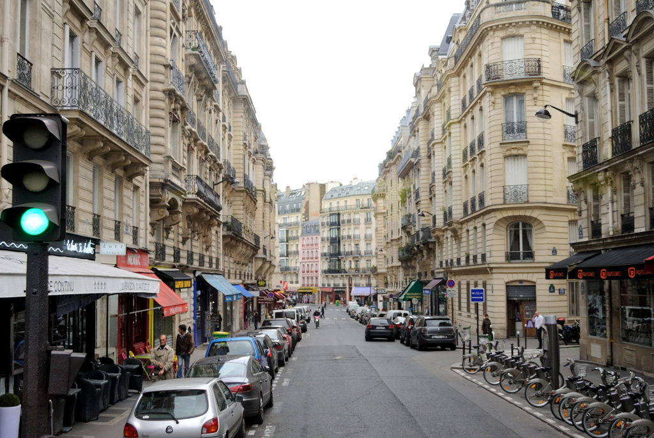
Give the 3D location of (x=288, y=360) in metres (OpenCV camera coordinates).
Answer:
(-1.56, 5.71, 27.09)

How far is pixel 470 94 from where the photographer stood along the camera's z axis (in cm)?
4050

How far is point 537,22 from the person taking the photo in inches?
1382

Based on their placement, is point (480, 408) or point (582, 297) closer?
point (480, 408)

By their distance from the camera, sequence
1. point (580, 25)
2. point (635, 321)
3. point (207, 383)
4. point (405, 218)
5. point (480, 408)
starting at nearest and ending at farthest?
point (207, 383) < point (480, 408) < point (635, 321) < point (580, 25) < point (405, 218)

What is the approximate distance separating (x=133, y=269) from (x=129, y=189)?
2.76 m

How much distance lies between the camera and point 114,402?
15.1 meters

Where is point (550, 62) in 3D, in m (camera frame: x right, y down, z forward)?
(11.93, -8.30, 35.66)

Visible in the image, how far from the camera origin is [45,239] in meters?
4.60

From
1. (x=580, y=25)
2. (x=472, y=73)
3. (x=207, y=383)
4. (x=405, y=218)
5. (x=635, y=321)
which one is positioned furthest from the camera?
(x=405, y=218)

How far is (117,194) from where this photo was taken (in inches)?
829

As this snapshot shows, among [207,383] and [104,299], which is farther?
[104,299]

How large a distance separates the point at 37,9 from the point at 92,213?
5.87 meters

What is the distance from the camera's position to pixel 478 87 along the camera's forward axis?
3841 cm

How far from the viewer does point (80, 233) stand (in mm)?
17438

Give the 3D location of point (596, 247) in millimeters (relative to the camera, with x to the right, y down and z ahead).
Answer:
(8807, 917, 21844)

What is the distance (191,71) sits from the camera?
104 ft

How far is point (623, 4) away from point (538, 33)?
15.6 meters

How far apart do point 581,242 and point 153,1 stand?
18328 millimetres

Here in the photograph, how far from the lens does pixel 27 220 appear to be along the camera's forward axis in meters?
4.55

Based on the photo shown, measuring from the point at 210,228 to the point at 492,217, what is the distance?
15.2 metres

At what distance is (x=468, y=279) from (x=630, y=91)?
23062 mm

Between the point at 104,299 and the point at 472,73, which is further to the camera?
the point at 472,73
